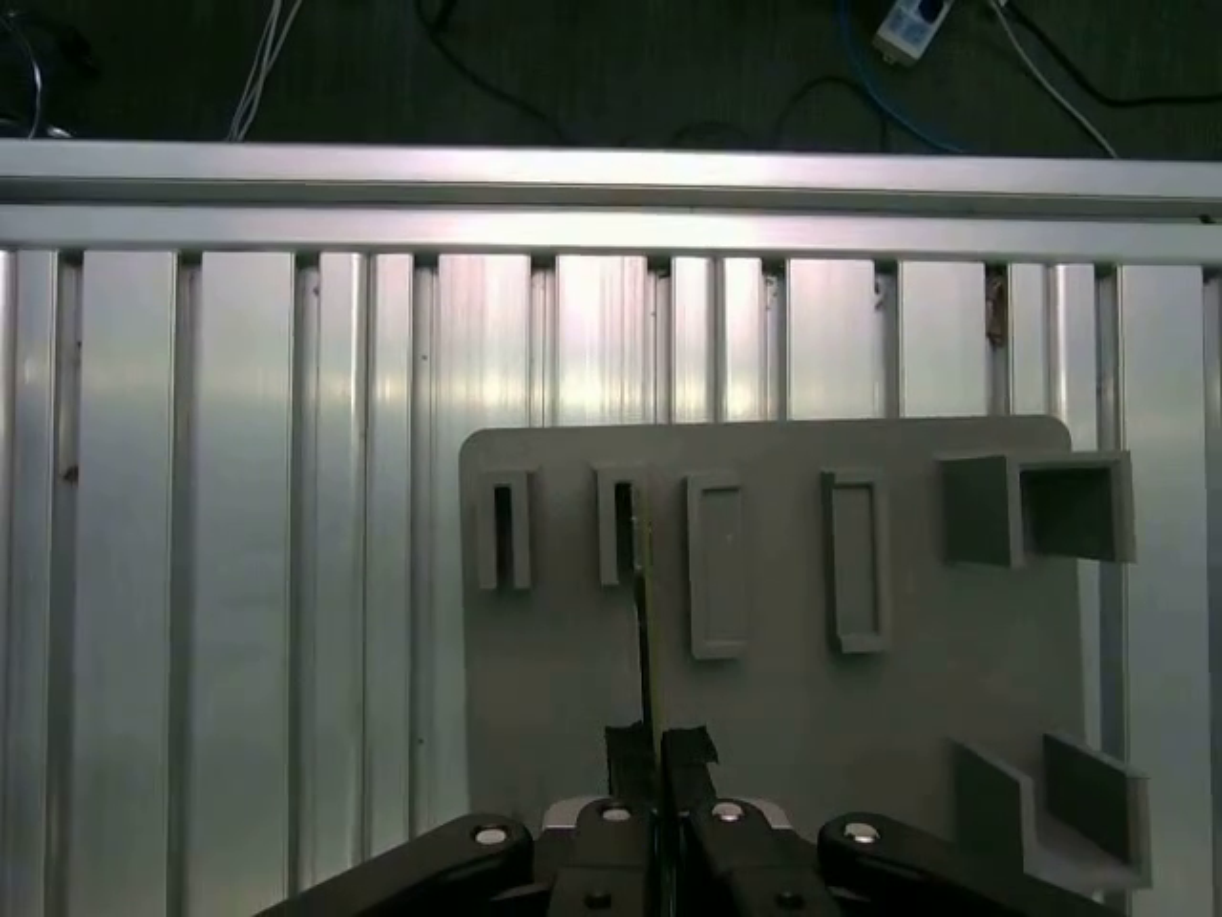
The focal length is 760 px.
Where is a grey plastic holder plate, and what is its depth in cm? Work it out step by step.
Position in the image: (837, 660)
Edge pixels: (467, 639), (1078, 624)
Size in pixels = sqrt((1078 - 467)^2 + (639 - 624)^2) = 611 px
Physical size: about 20.5 cm
Distance from the camera = focal length * physical size / size in pixels = 760 * 20.5 / 611 = 25.5 cm
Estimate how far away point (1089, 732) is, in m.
0.259
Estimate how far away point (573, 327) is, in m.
0.258
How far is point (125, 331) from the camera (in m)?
0.253
